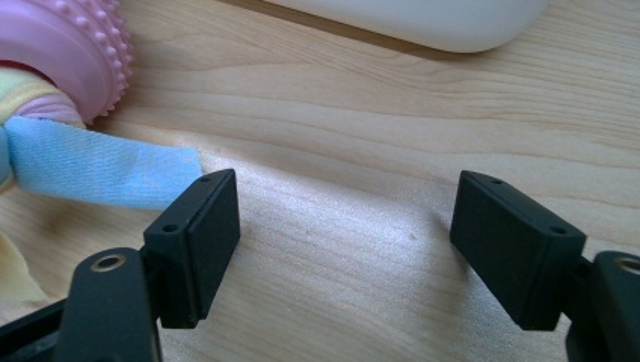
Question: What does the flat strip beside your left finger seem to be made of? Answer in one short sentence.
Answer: It seems to be made of woven fabric.

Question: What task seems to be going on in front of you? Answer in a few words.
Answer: Possibly picking up a toy

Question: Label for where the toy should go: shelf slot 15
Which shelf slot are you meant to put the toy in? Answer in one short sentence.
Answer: The toy should go in shelf slot 15.

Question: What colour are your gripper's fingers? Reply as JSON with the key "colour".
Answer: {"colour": "black"}

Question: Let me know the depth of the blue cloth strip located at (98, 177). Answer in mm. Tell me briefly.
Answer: It's roughly 91 mm from the lens.

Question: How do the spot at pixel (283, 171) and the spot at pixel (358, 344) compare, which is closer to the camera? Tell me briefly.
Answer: I'd say the spot at pixel (358, 344).

